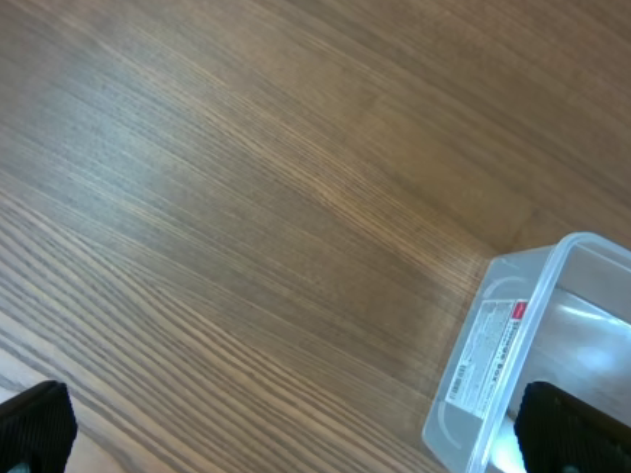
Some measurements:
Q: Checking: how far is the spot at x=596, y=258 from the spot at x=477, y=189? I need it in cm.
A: 11.2 cm
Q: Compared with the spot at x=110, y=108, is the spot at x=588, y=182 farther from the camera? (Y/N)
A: Y
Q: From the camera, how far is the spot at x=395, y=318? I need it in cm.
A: 37.0 cm
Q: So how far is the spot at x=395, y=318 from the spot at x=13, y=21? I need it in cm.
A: 36.3 cm
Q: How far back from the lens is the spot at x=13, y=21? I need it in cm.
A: 33.7 cm
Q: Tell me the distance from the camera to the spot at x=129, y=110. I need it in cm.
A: 34.6 cm
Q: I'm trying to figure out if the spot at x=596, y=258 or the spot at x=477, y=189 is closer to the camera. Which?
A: The spot at x=596, y=258
